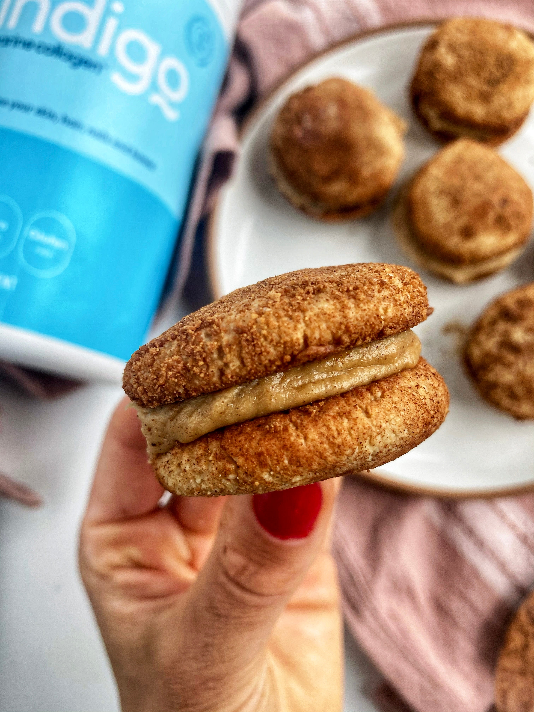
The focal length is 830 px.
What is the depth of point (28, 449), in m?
0.305
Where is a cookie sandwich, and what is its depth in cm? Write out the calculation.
Location: (288, 381)
Edge pixels: (143, 426), (419, 344)
Span in pixels = sqrt((419 - 143)^2 + (426 - 344)^2) = 288 px
True span: about 5.8 cm
Distance from the camera = focal length * true span / span in pixels = 830 * 5.8 / 288 = 16.7 cm
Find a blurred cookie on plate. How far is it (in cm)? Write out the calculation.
Location: (335, 149)
Edge pixels: (325, 219), (345, 80)
Span in pixels = sqrt((345 - 325)^2 + (219 - 80)^2) = 140 px
True span: about 5.1 cm
Distance from the camera = focal length * true span / span in pixels = 830 * 5.1 / 140 = 30.2 cm
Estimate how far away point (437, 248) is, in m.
0.307
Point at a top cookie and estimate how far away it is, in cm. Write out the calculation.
Location: (275, 329)
Edge pixels: (123, 379), (422, 282)
Span in pixels = sqrt((422 - 123)^2 + (379 - 282)^2) = 314 px
True span: about 6.3 cm
Distance from the camera = focal length * true span / span in pixels = 830 * 6.3 / 314 = 16.7 cm
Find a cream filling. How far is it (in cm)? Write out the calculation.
Location: (276, 391)
Edge pixels: (144, 433), (419, 346)
Span in pixels = sqrt((419 - 144)^2 + (433 - 346)^2) = 288 px
True span: about 6.0 cm
Distance from the camera = focal length * true span / span in pixels = 830 * 6.0 / 288 = 17.3 cm
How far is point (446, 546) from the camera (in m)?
0.315
